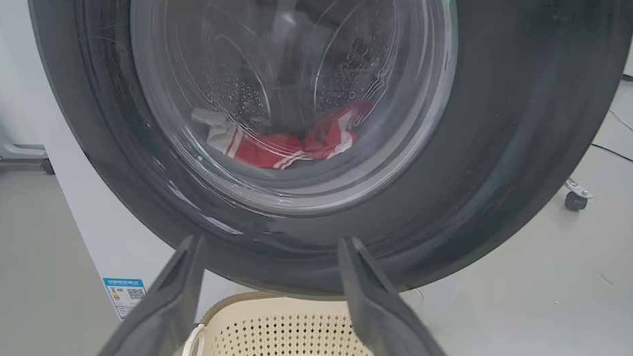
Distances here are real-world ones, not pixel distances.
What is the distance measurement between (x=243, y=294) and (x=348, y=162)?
237mm

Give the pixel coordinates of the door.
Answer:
[527, 123]

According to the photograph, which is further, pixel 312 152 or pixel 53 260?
pixel 53 260

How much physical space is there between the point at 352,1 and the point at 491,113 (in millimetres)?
179

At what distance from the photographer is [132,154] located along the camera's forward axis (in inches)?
13.20

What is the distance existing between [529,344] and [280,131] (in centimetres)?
61.1

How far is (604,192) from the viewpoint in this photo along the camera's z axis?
1.247m

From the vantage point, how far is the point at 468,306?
68.1 cm

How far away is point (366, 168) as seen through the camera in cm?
40.7

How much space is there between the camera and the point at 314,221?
14.73 inches

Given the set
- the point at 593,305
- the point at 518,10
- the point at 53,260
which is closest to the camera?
the point at 518,10

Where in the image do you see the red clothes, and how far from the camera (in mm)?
(285, 148), 425 mm

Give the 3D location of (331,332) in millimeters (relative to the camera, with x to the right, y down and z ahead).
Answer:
(23, 229, 474)

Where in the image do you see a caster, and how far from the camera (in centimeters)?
[575, 198], 103.8 centimeters

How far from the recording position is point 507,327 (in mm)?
650

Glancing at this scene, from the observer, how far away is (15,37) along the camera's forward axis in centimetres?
29.3

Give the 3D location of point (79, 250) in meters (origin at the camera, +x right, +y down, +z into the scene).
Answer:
(-0.502, 0.152, 0.632)

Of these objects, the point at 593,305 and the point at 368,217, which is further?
the point at 593,305

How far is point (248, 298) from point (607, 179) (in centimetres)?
150.1

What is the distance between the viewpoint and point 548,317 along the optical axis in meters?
0.688
